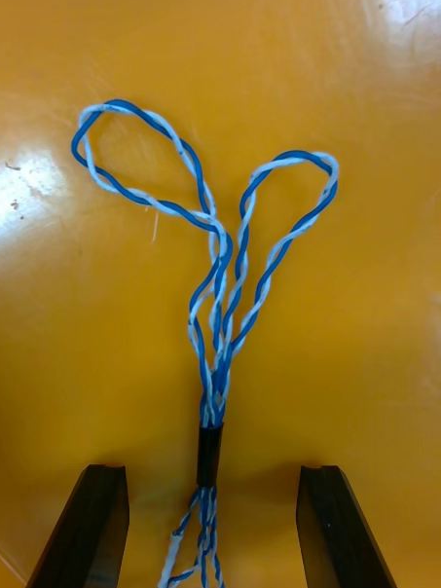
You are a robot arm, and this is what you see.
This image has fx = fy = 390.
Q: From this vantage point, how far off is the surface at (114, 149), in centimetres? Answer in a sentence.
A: The range from the camera to the surface at (114, 149) is 7 cm.
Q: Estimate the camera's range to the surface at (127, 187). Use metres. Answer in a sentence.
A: The z-distance from the camera to the surface at (127, 187) is 0.08 m.
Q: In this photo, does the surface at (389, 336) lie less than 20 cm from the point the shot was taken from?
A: Yes.
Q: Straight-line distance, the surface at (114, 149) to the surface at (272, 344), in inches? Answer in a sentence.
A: The estimated distance from the surface at (272, 344) to the surface at (114, 149) is 2 in.
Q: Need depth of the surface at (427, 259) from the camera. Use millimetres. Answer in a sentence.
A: The range from the camera to the surface at (427, 259) is 84 mm.
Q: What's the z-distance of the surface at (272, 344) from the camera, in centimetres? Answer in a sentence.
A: Measured from the camera, the surface at (272, 344) is 9 cm away.
